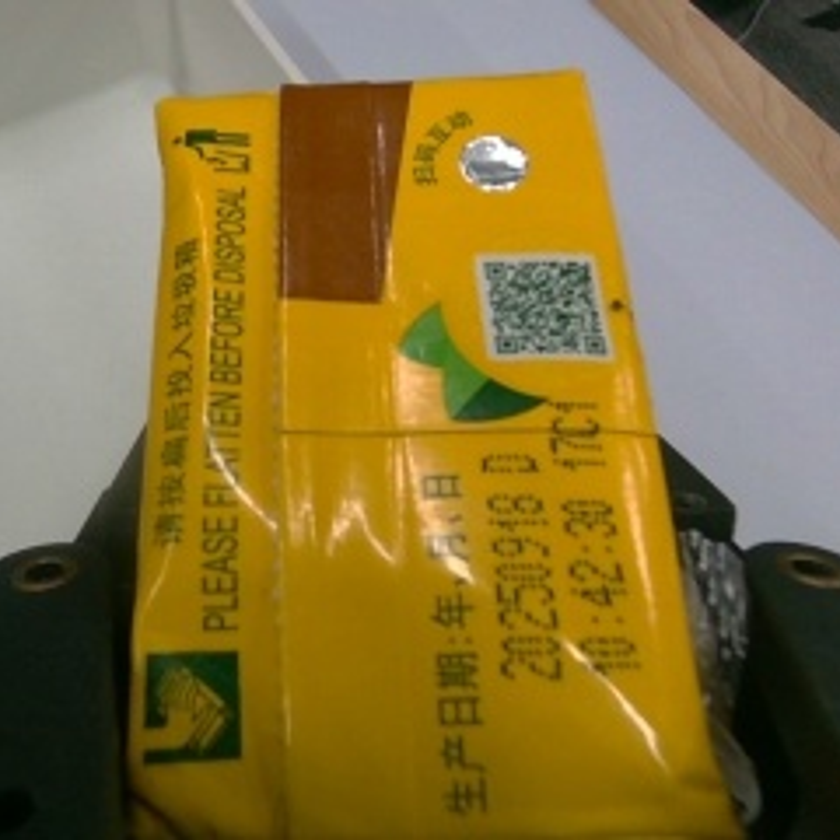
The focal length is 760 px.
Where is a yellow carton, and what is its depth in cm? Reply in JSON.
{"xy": [411, 656], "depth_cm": 6.3}
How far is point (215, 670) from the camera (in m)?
0.064
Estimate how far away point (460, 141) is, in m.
0.080
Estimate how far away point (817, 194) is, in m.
0.367
